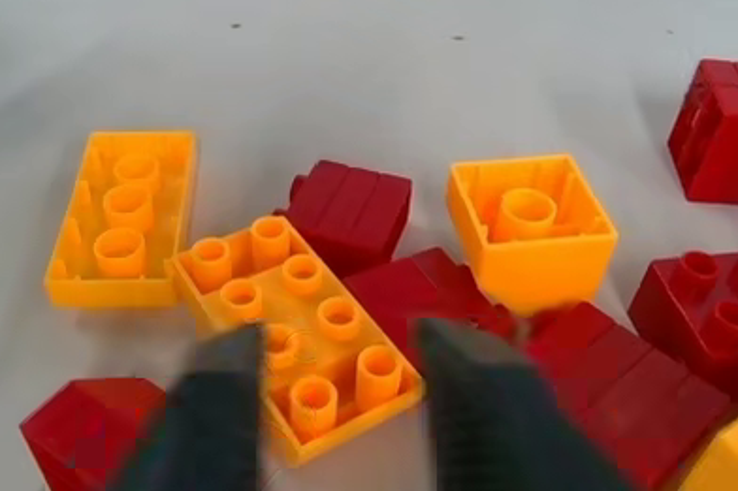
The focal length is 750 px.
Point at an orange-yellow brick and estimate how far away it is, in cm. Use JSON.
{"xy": [531, 222], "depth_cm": 17.9}
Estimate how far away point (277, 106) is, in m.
0.249
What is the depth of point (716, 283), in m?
0.171
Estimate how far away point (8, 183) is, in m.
0.222
